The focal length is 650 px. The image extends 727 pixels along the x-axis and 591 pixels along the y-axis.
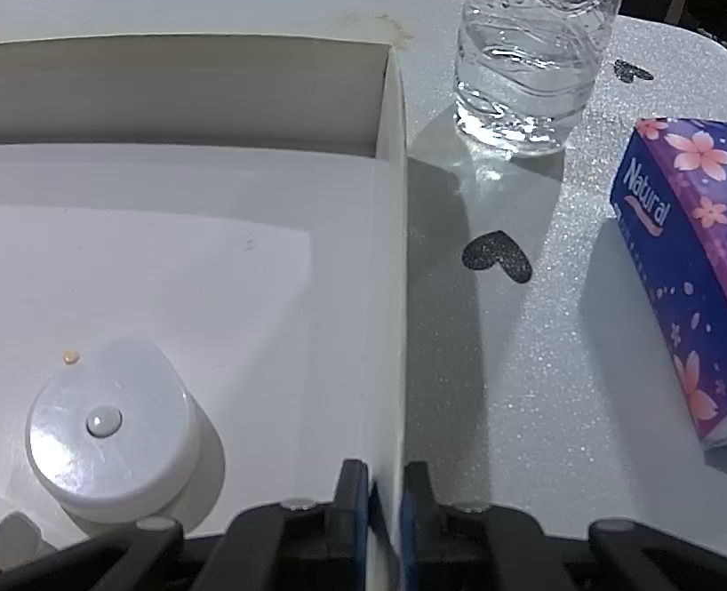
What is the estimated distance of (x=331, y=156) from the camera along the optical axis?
0.280 meters

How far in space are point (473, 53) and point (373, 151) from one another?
0.061 m

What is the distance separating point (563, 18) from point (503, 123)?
0.056 metres

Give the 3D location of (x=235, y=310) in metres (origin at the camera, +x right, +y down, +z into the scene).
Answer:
(-0.044, 0.005, 0.224)

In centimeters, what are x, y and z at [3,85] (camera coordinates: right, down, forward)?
(-16.7, -9.7, 26.3)

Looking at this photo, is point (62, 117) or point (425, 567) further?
point (62, 117)

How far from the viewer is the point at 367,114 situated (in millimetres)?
272

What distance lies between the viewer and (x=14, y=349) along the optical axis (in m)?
0.207

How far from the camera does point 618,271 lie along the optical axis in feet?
0.816

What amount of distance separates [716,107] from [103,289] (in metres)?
0.341

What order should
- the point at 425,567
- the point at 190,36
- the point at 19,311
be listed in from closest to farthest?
1. the point at 425,567
2. the point at 19,311
3. the point at 190,36

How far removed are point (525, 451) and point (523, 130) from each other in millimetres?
146

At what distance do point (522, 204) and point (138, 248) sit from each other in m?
0.155

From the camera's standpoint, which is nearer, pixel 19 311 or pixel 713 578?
pixel 713 578

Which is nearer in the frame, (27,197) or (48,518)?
(48,518)

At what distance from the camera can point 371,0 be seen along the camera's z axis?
38.6 cm

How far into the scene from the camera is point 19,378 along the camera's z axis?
0.656 feet

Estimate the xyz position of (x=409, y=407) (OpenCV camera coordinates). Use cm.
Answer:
(1.4, 3.5, 20.6)

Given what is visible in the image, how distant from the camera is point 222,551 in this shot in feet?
0.262

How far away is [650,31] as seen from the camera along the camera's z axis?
0.398 metres

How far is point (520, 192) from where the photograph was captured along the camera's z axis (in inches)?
10.81

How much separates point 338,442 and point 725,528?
128mm

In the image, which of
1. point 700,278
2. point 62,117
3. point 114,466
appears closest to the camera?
point 114,466
